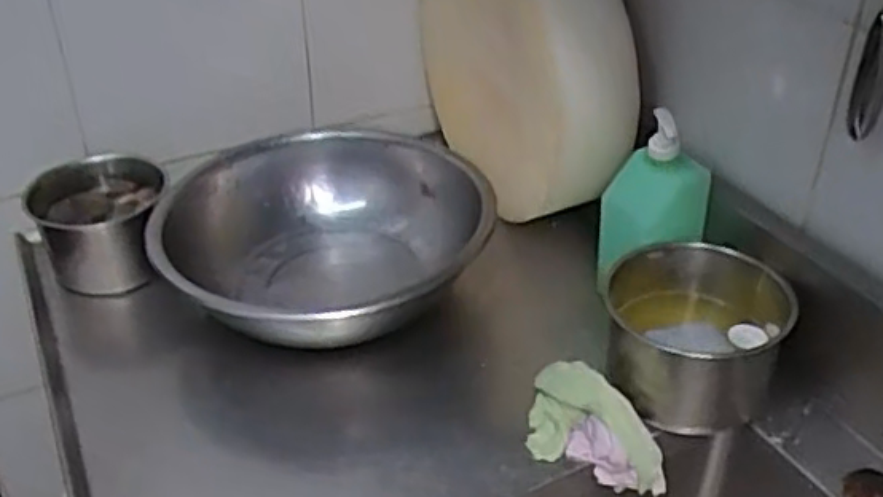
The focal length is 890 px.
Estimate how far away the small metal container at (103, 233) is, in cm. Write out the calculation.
Opposite edges: (22, 196), (160, 195)
Physical size ≈ 16.6 cm
Size in pixels = √((160 - 22)² + (196 - 195)²) = 138 px
Depth = focal length × physical size / size in pixels = 890 × 16.6 / 138 = 107.1 cm
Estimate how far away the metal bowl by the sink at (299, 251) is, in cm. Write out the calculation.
Opposite edges: (144, 234), (491, 234)
Physical size ≈ 39.8 cm
Size in pixels = 491 - 144 = 347 px
Depth = focal length × physical size / size in pixels = 890 × 39.8 / 347 = 102.1 cm
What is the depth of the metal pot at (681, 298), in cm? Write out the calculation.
Opposite edges: (606, 306), (799, 307)
Physical size ≈ 19.1 cm
Size in pixels = √((799 - 606)² + (307 - 306)²) = 193 px
Depth = focal length × physical size / size in pixels = 890 × 19.1 / 193 = 88.1 cm
